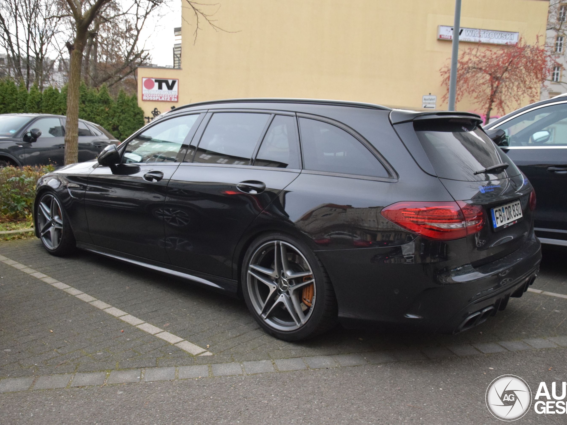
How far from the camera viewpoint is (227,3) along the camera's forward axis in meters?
29.2

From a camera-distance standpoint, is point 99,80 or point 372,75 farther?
point 99,80

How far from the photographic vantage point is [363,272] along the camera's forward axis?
312cm

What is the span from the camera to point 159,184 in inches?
171

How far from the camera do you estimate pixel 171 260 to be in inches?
171

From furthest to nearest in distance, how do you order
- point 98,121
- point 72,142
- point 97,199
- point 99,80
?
point 99,80, point 98,121, point 72,142, point 97,199

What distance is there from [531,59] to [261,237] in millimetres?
30730

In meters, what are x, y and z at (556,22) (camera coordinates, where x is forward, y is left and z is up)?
(38.40, -19.70, 13.73)

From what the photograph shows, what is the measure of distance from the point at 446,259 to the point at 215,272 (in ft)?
5.83

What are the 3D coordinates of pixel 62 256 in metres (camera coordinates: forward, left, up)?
(5.73, 2.38, -0.47)

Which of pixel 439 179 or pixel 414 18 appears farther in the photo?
pixel 414 18

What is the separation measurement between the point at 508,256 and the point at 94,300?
319cm

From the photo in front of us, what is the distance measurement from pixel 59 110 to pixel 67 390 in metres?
23.1

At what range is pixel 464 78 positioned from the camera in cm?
3070

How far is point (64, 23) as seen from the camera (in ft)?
101

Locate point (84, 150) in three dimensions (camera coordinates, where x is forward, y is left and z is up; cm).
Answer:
(1165, 436, 136)

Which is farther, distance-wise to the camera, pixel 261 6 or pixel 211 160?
pixel 261 6

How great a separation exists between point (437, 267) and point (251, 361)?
1.27m

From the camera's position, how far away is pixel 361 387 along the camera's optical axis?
2999 mm

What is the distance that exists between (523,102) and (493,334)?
32.7m

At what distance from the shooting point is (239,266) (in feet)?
12.7

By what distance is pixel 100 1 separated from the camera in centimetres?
880

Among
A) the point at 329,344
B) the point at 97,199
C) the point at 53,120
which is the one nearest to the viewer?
the point at 329,344
